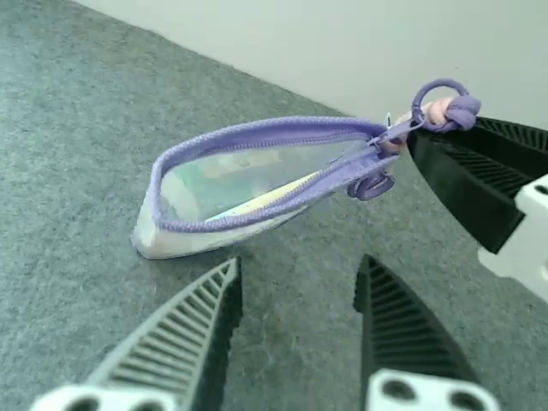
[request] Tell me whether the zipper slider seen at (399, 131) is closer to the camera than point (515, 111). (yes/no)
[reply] yes
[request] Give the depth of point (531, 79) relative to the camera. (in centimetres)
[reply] 54.4cm
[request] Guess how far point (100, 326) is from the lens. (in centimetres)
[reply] 28.8cm
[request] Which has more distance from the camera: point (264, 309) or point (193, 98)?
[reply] point (193, 98)
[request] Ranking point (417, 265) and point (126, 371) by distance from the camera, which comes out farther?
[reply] point (417, 265)
